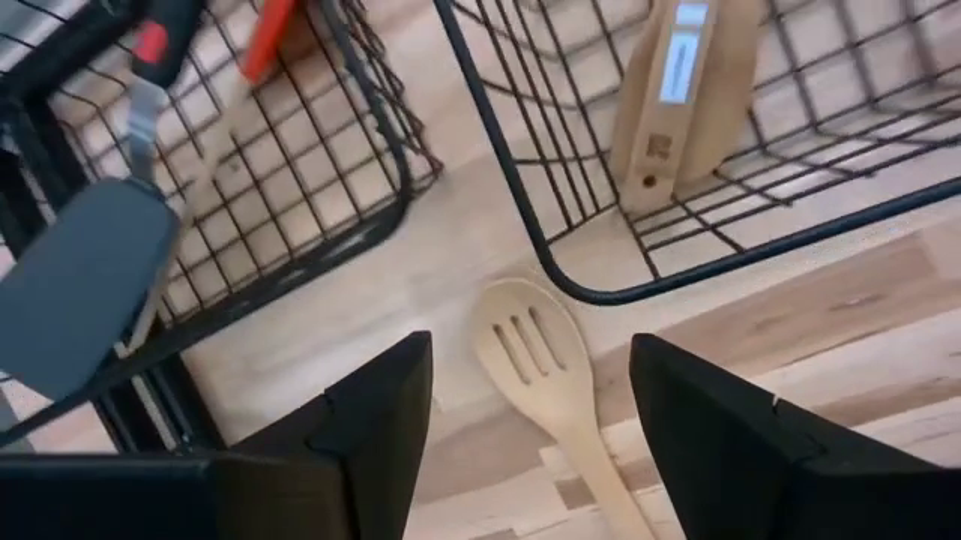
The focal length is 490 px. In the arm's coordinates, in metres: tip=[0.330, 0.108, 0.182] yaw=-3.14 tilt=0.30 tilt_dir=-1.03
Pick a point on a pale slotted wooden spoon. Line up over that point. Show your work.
Pale slotted wooden spoon: pixel (529, 348)
Where the gripper would land: (550, 280)
Gap right in the image ~ -0.013 m
Gap up in the image ~ -0.042 m
Image right, in the arm's axes = (cos(yaw), sin(yaw)) = (cos(-3.14), sin(-3.14)) = (-1.000, -0.002)
Image up, in the arm's axes = (-sin(yaw), cos(yaw)) = (0.002, -1.000)
Move = gap right * image right + gap up * image up = -0.013 * (-1.000, -0.002) + (-0.042) * (0.002, -1.000) = (0.013, 0.042) m
New position = tip + move = (0.330, 0.108) + (0.013, 0.042) = (0.343, 0.150) m
Distance to move = sqrt(0.013**2 + 0.042**2) = 0.044 m
Lined up before moving (within 0.02 m)? 0.044 >= 0.02, so no
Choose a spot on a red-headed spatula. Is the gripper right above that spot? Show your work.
Red-headed spatula: pixel (272, 32)
Where the gripper would land: (550, 280)
Gap right in the image ~ -0.150 m
Gap up in the image ~ 0.137 m
Image right, in the arm's axes = (cos(yaw), sin(yaw)) = (cos(-3.14), sin(-3.14)) = (-1.000, -0.002)
Image up, in the arm's axes = (-sin(yaw), cos(yaw)) = (0.002, -1.000)
Move = gap right * image right + gap up * image up = -0.150 * (-1.000, -0.002) + 0.137 * (0.002, -1.000) = (0.150, -0.137) m
New position = tip + move = (0.330, 0.108) + (0.150, -0.137) = (0.480, -0.029) m
Distance to move = sqrt(0.150**2 + (-0.137)**2) = 0.203 m
Lined up (within 0.02 m)? 0.203 >= 0.02, so no
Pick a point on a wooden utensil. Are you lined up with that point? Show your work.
Wooden utensil: pixel (683, 90)
Where the gripper would land: (550, 280)
Gap right in the image ~ 0.062 m
Gap up in the image ~ 0.095 m
Image right, in the arm's axes = (cos(yaw), sin(yaw)) = (cos(-3.14), sin(-3.14)) = (-1.000, -0.002)
Image up, in the arm's axes = (-sin(yaw), cos(yaw)) = (0.002, -1.000)
Move = gap right * image right + gap up * image up = 0.062 * (-1.000, -0.002) + 0.095 * (0.002, -1.000) = (-0.062, -0.095) m
New position = tip + move = (0.330, 0.108) + (-0.062, -0.095) = (0.268, 0.013) m
Distance to move = sqrt((-0.062)**2 + (-0.095)**2) = 0.113 m
Lined up (within 0.02 m)? 0.113 >= 0.02, so no
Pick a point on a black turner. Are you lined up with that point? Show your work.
Black turner: pixel (90, 278)
Where the gripper would land: (550, 280)
Gap right in the image ~ -0.252 m
Gap up in the image ~ 0.003 m
Image right, in the arm's axes = (cos(yaw), sin(yaw)) = (cos(-3.14), sin(-3.14)) = (-1.000, -0.002)
Image up, in the arm's axes = (-sin(yaw), cos(yaw)) = (0.002, -1.000)
Move = gap right * image right + gap up * image up = -0.252 * (-1.000, -0.002) + 0.003 * (0.002, -1.000) = (0.252, -0.002) m
New position = tip + move = (0.330, 0.108) + (0.252, -0.002) = (0.582, 0.106) m
Distance to move = sqrt(0.252**2 + (-0.002)**2) = 0.252 m
Lined up (within 0.02 m)? 0.252 >= 0.02, so no
